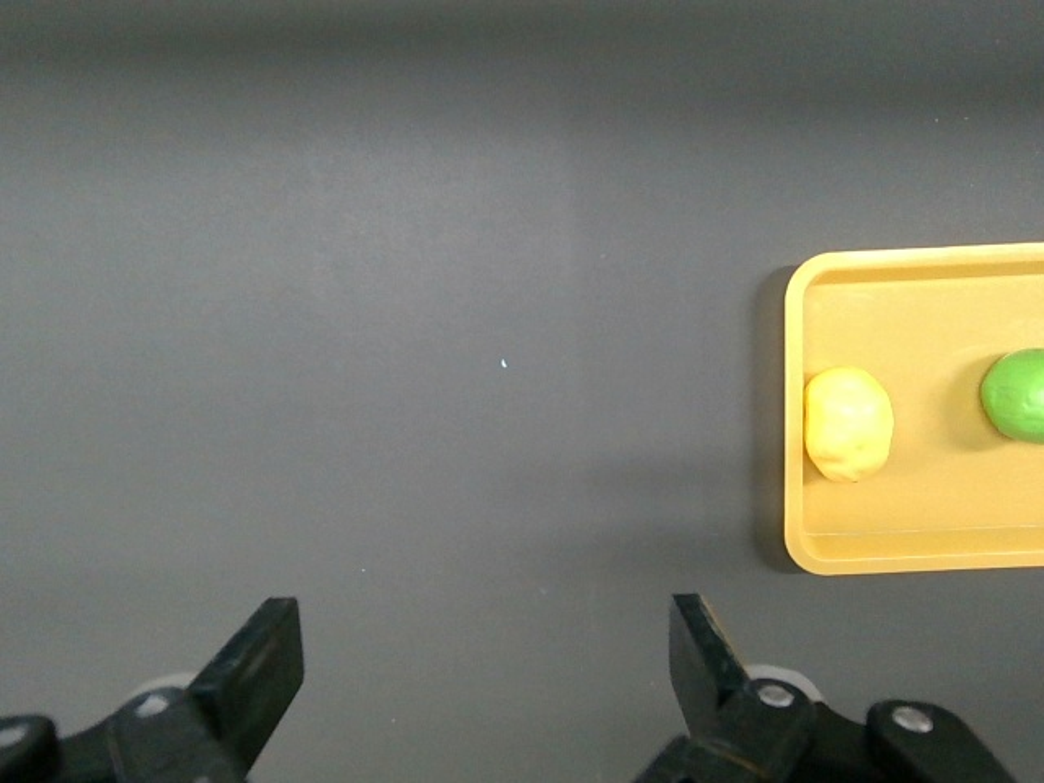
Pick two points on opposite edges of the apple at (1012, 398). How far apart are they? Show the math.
Physical size ≈ 6.9 cm
Edges: (1012, 353), (1012, 437)
Size in the image = 437 - 353 = 84 px
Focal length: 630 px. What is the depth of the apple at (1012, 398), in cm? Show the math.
Distance from the camera = focal length · physical size / size in the image = 630 · 6.9 / 84 = 51.8 cm
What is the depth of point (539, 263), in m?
0.524
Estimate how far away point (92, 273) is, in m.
0.530
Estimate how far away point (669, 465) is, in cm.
54.1
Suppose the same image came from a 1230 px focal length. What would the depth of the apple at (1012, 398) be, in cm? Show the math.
Distance from the camera = focal length · physical size / size in the image = 1230 · 6.9 / 84 = 101.0 cm
